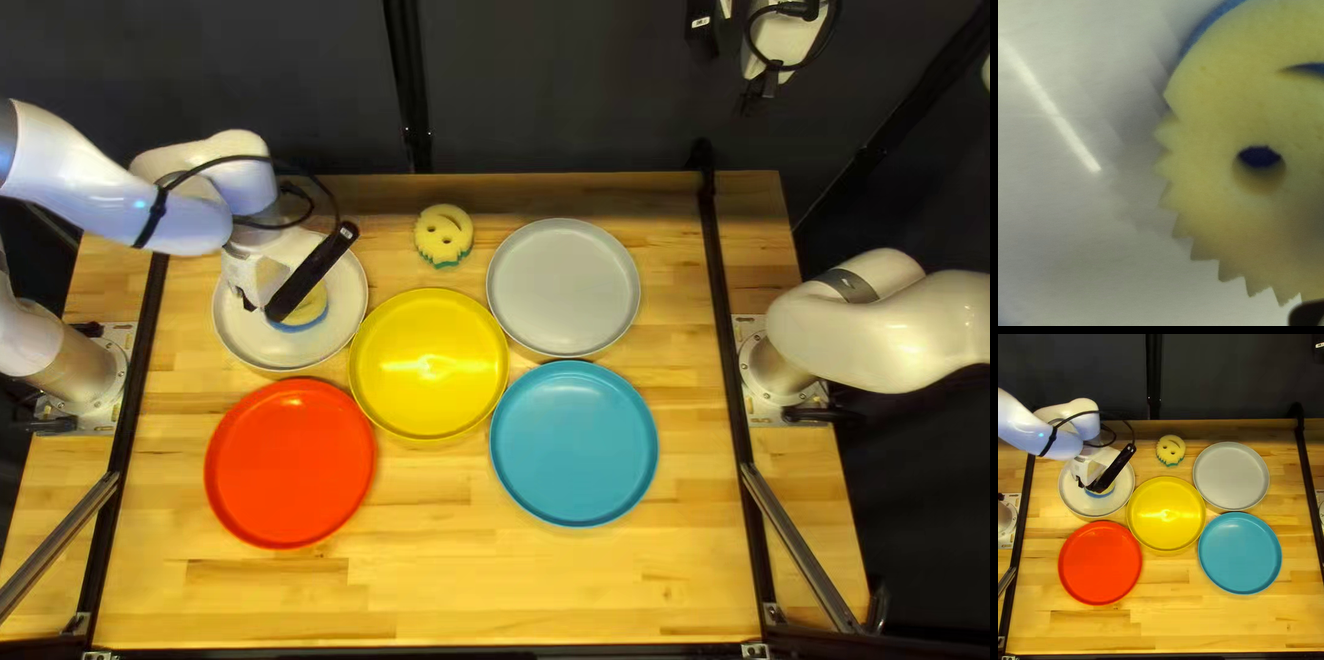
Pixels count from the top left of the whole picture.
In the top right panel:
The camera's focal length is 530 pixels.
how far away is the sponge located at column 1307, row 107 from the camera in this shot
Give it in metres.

Approximately 0.14 m

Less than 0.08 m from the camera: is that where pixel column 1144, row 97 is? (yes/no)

No

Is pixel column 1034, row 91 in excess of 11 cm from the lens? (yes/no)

Yes

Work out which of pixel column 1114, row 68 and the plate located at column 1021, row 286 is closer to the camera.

Pixel column 1114, row 68

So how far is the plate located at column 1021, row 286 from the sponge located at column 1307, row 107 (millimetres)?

Approximately 127 mm

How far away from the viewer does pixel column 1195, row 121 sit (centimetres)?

Approximately 14 cm

